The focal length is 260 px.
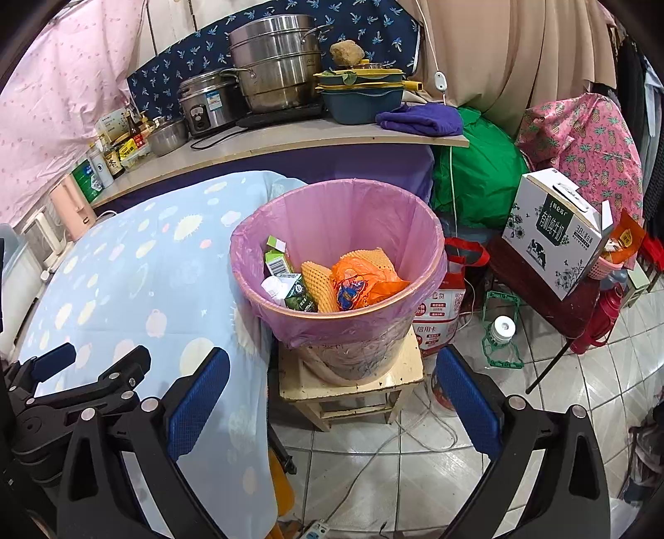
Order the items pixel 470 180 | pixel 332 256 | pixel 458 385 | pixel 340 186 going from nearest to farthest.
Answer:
pixel 458 385, pixel 340 186, pixel 332 256, pixel 470 180

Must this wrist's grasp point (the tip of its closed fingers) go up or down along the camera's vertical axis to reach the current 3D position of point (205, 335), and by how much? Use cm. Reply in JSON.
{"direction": "down", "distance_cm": 2.4}

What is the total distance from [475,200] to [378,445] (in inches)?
32.42

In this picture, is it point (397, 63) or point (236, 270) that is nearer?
point (236, 270)

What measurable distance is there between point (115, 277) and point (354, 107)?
621mm

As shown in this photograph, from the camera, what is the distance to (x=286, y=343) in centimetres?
28.0

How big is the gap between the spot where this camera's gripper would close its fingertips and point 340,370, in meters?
0.228

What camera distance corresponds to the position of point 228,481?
0.524 feet

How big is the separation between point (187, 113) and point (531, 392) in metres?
1.716

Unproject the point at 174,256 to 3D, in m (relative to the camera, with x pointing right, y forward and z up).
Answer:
(-0.241, 0.336, 0.033)

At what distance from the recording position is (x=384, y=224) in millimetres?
381

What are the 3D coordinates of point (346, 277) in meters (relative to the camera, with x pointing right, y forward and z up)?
(0.015, 0.305, 0.002)

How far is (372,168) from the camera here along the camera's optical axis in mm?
630

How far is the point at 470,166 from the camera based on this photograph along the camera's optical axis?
573 millimetres

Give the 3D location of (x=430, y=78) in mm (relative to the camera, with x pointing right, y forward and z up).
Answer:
(342, 662, 711)

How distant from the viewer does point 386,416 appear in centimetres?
74.3

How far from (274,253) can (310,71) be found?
622mm

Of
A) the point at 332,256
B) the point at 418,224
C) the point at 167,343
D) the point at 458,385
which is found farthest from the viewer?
the point at 332,256

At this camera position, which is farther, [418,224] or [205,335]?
[418,224]

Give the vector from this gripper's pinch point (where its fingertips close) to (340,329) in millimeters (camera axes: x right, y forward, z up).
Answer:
(5, 95, -9)

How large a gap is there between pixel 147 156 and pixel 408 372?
1.211 meters

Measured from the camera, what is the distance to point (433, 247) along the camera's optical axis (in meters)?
0.259

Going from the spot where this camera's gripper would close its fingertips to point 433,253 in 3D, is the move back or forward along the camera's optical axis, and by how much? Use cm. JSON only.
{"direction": "forward", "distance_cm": 11.9}

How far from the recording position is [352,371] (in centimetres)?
34.2

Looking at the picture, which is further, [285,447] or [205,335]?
[285,447]

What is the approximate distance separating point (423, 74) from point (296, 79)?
18.48 inches

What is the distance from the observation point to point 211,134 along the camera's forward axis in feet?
2.535
